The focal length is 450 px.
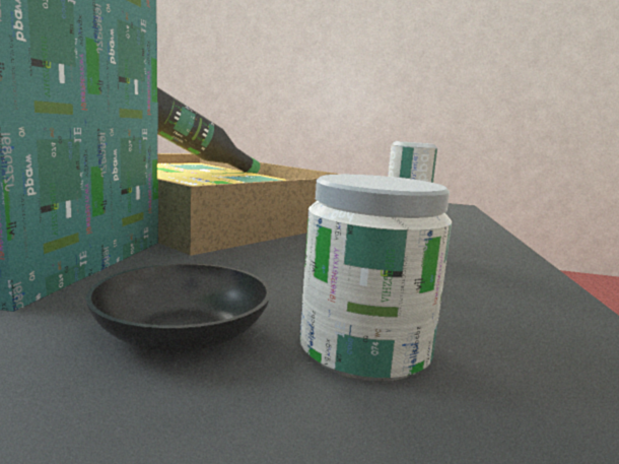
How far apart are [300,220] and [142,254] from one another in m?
0.218

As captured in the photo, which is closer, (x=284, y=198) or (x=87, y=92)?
(x=87, y=92)

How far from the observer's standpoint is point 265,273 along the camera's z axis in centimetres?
44.8

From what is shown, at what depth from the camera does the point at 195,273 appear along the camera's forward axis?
36.1 centimetres

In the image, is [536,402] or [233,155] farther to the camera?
[233,155]

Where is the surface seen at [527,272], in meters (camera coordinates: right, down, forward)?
(0.246, 0.046, 0.514)

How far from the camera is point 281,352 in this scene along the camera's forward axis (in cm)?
29.5

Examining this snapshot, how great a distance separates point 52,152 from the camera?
1.137 feet

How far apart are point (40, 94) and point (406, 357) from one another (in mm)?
312

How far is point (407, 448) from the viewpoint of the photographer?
0.702 feet

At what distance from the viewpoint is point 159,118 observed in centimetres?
63.9

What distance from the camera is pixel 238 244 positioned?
54.1cm

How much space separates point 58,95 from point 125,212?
0.137 m

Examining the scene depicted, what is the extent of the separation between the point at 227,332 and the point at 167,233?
276mm

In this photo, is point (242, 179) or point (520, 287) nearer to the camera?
point (520, 287)

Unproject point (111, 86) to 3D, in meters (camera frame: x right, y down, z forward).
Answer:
(-0.180, -0.131, 0.410)

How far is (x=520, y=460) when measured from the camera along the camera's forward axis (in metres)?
0.211
